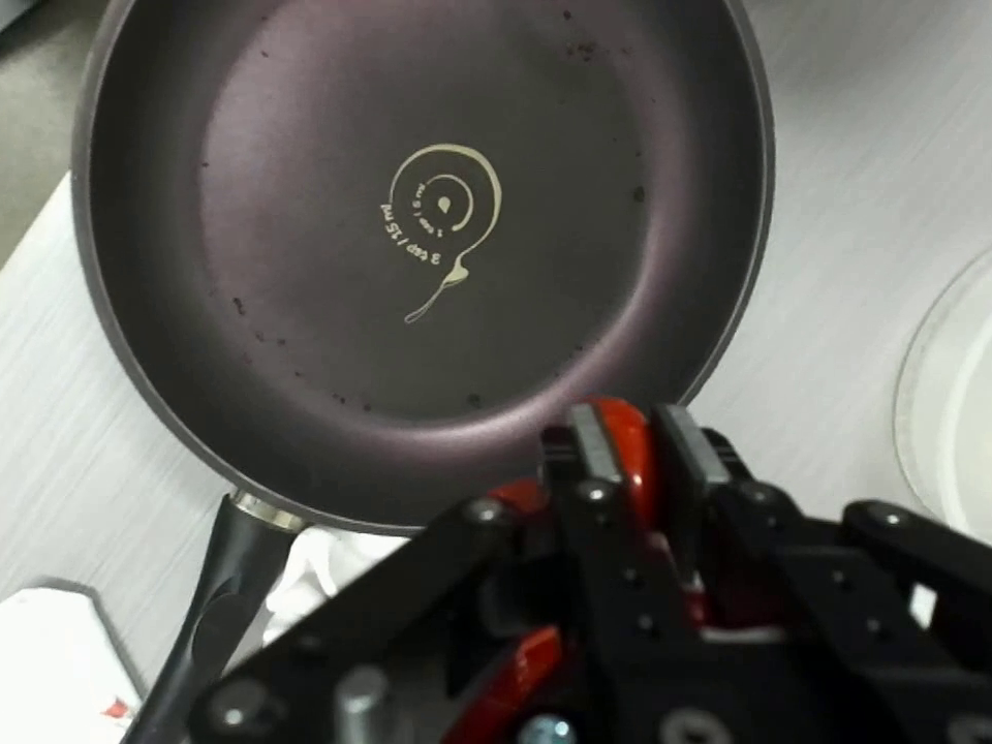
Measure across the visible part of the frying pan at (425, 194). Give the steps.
Real span ≈ 27.1 cm
Edge pixels: (127, 370), (709, 370)
Span in the image = 709 - 127 = 582 px
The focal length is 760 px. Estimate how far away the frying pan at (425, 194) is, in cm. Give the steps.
Distance from the camera = focal length * real span / span in the image = 760 * 27.1 / 582 = 35.4 cm
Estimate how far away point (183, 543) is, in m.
0.40
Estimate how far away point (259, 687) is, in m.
0.08
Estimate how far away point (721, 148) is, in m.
0.38
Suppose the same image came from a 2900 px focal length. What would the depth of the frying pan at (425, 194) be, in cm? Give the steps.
Distance from the camera = focal length * real span / span in the image = 2900 * 27.1 / 582 = 135.0 cm
